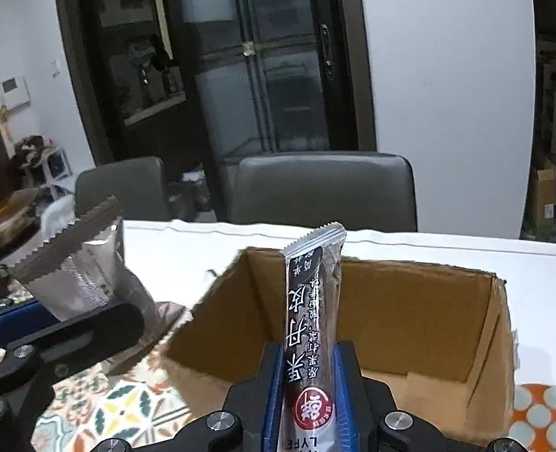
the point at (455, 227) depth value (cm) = 133.5
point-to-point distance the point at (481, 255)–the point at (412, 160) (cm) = 85.2
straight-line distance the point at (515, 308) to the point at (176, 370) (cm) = 41.2
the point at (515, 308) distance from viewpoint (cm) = 38.8
